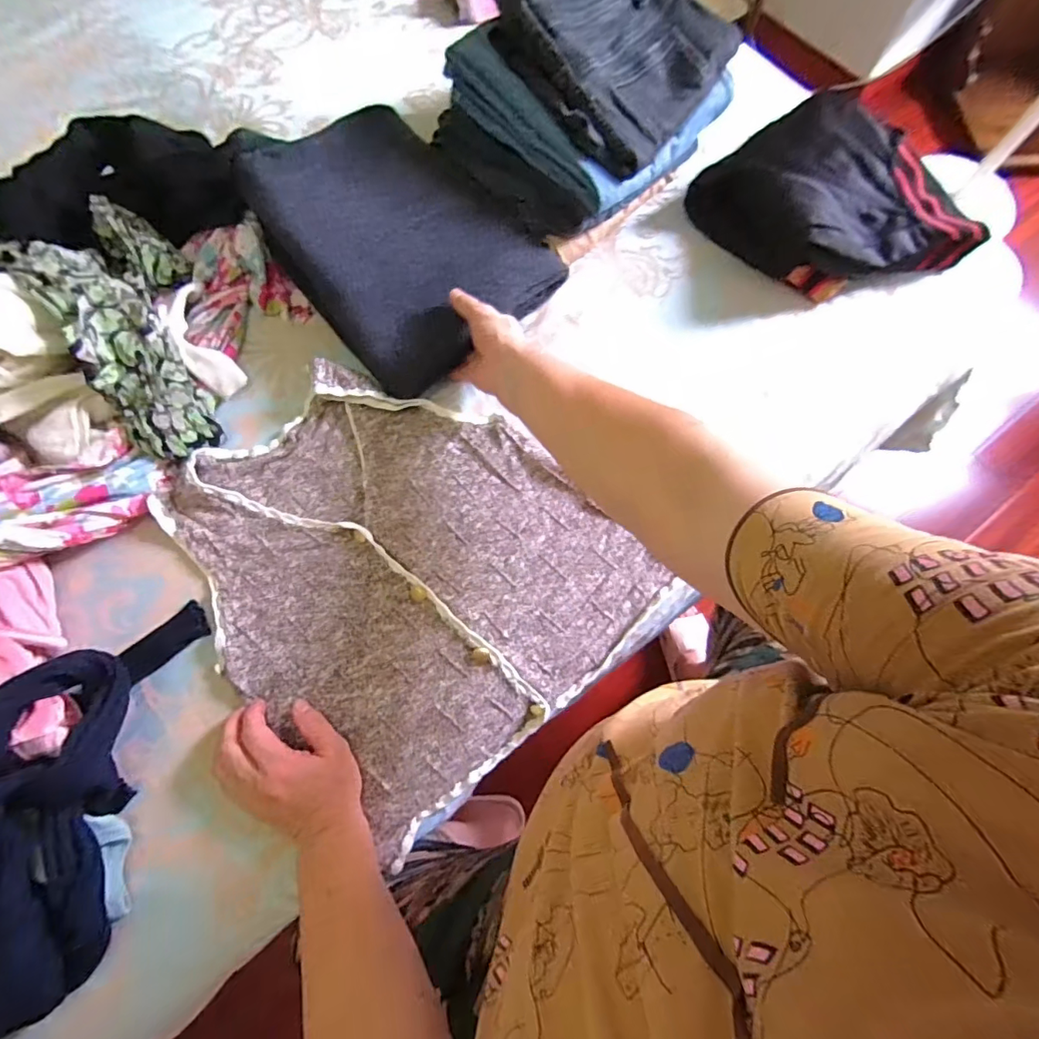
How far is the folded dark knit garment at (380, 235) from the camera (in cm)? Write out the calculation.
Edge pixels: (255, 142), (448, 377)
Actual span ≈ 35.6 cm
Span in the image = √((448 - 255)² + (377 - 142)²) = 304 px
Focal length ≈ 500 px
Depth = focal length · actual span / span in the image = 500 · 35.6 / 304 = 58.6 cm
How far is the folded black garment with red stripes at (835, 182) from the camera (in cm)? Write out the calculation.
Edge pixels: (800, 103), (950, 268)
Actual span ≈ 27.8 cm
Span in the image = √((950 - 800)² + (268 - 103)²) = 223 px
Depth = focal length · actual span / span in the image = 500 · 27.8 / 223 = 62.3 cm
